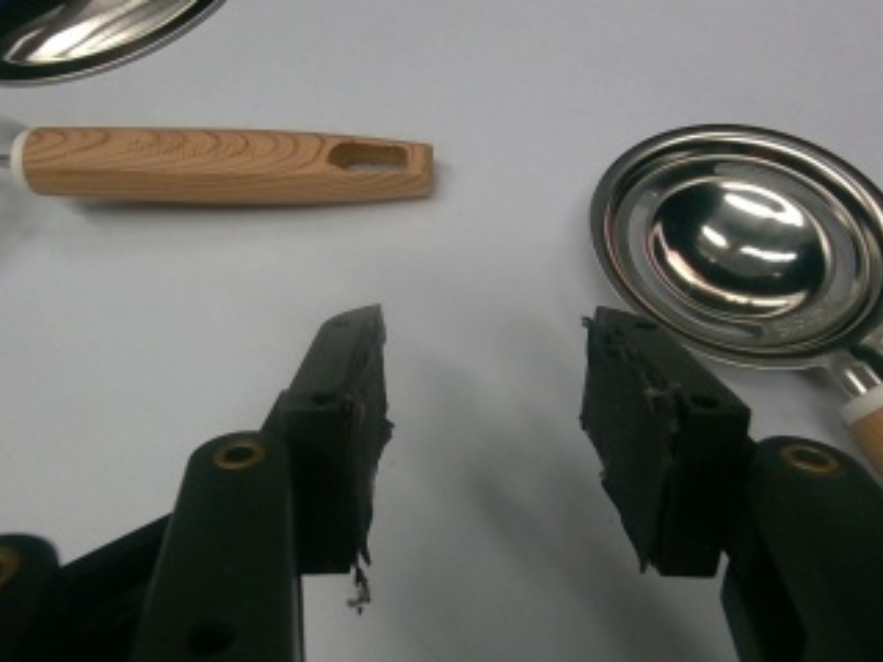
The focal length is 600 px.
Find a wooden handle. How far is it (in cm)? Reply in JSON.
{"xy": [197, 166], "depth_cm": 17.3}
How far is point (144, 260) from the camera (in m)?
0.184
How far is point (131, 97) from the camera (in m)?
0.226
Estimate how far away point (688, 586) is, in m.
0.122
